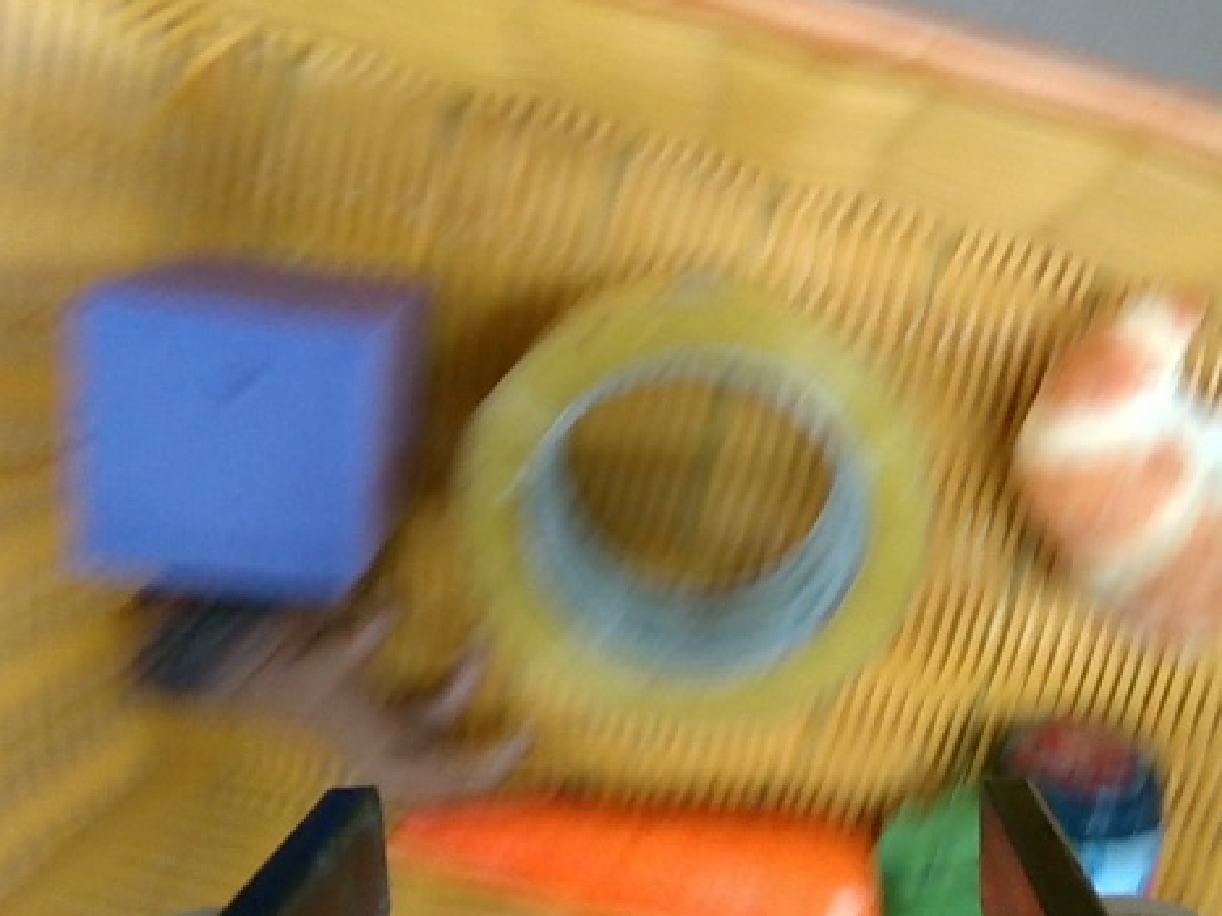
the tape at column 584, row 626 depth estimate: 24.7 cm
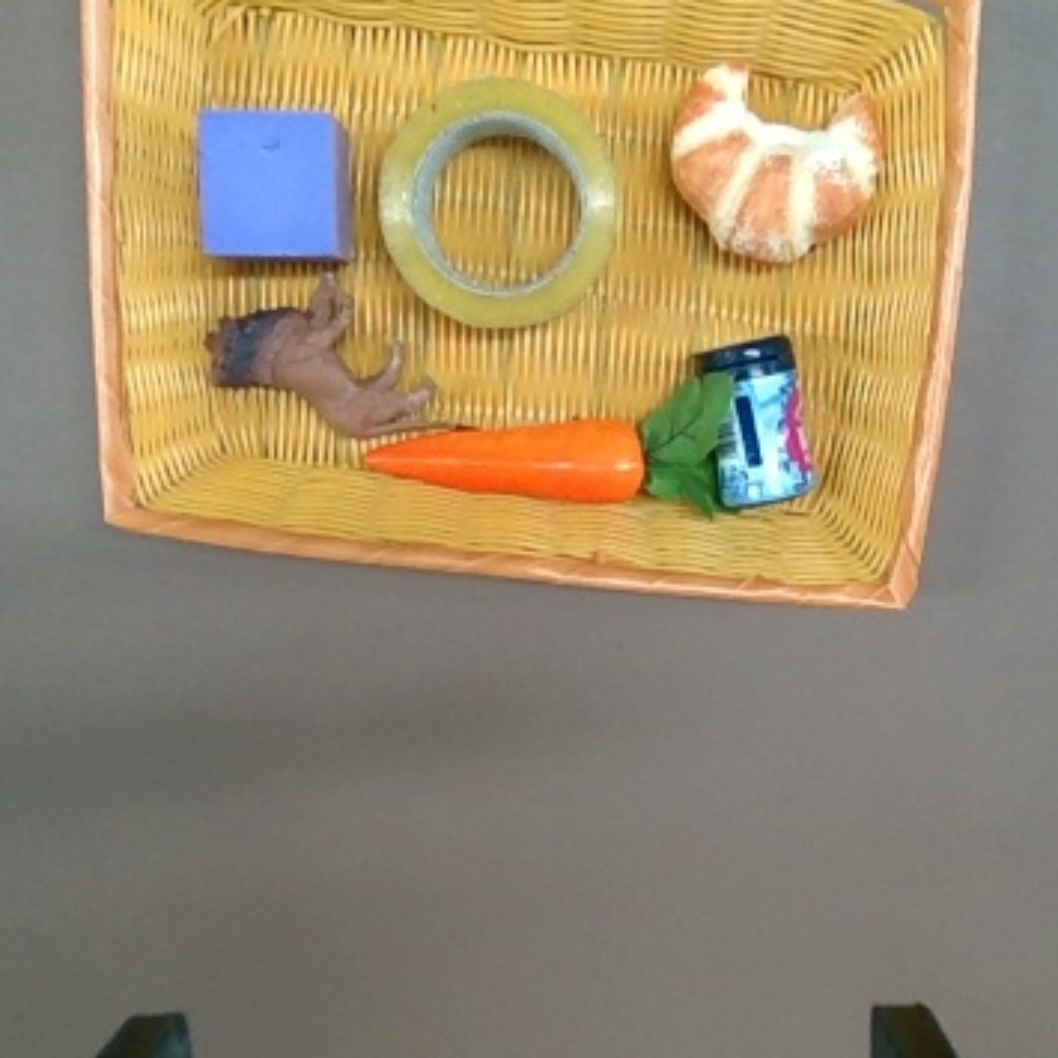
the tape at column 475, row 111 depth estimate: 52.9 cm
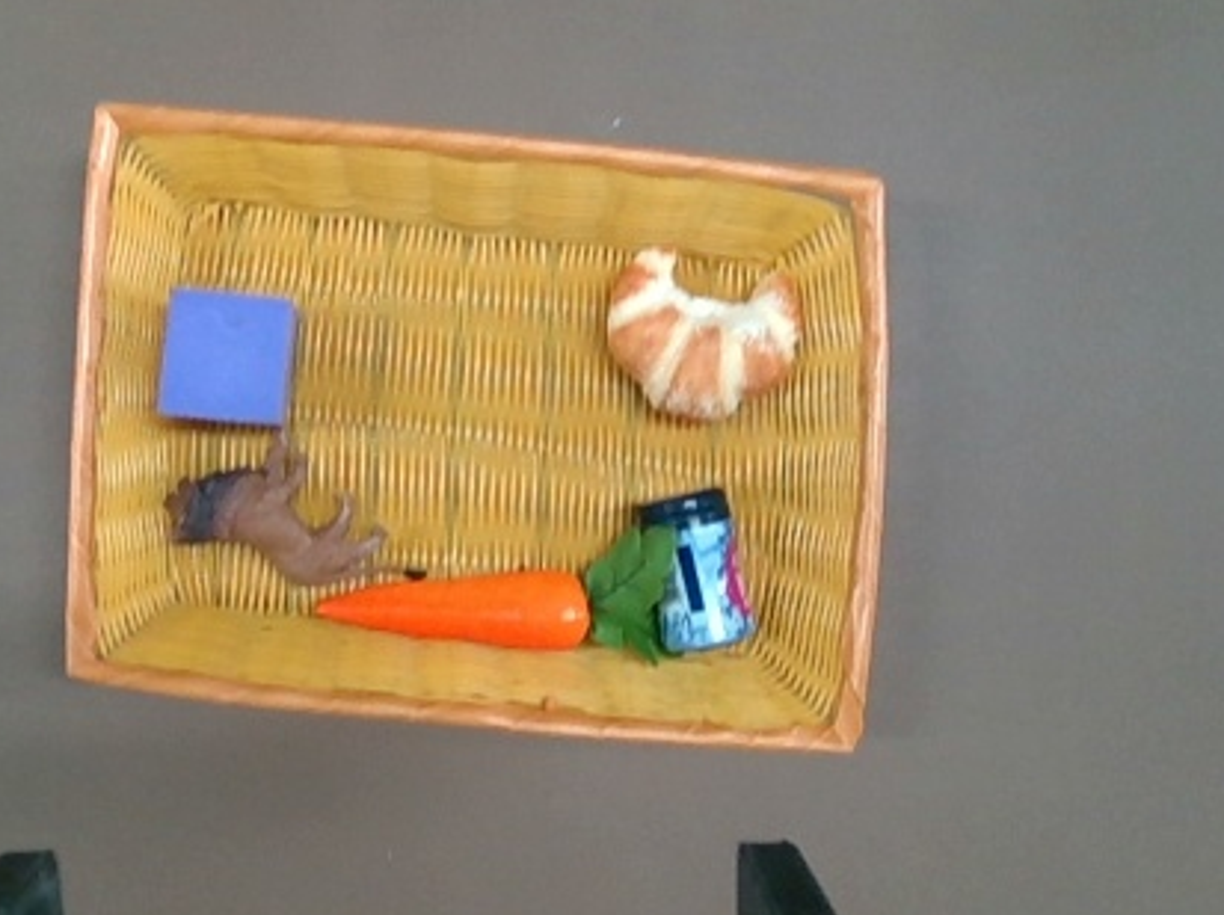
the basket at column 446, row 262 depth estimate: 62.5 cm
